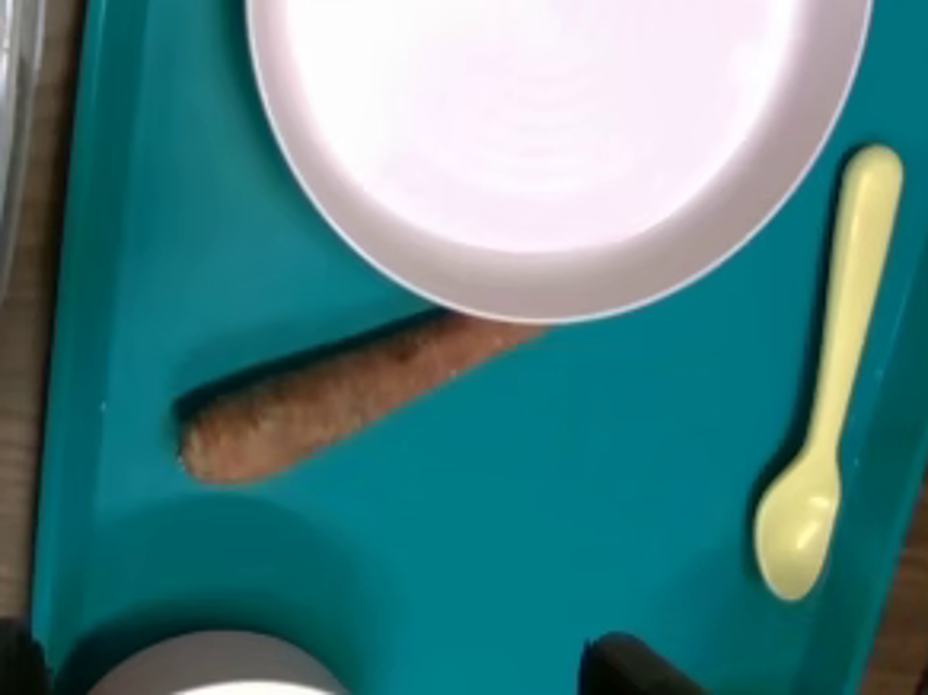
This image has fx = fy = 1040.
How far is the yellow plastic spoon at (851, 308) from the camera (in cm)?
36.0
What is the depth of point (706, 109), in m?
0.320
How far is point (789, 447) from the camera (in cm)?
36.6
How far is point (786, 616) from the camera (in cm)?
38.8
